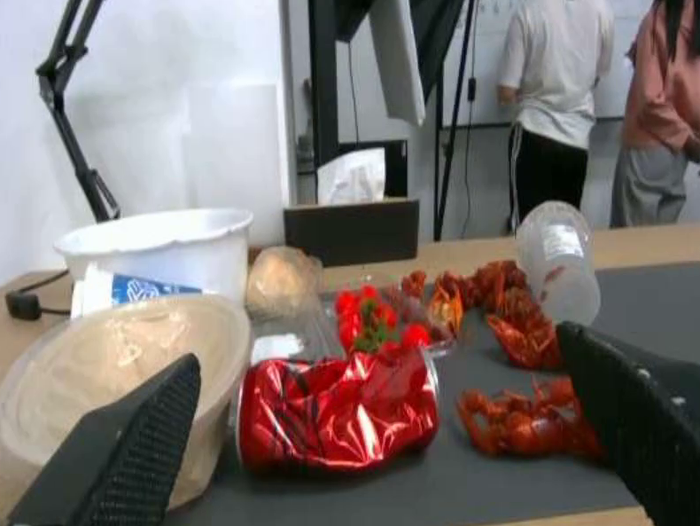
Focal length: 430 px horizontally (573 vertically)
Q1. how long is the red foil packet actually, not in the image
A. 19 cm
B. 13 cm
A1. B

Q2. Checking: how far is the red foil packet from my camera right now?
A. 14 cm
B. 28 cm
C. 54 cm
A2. B

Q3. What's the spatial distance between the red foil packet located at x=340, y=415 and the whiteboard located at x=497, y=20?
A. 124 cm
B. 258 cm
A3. B

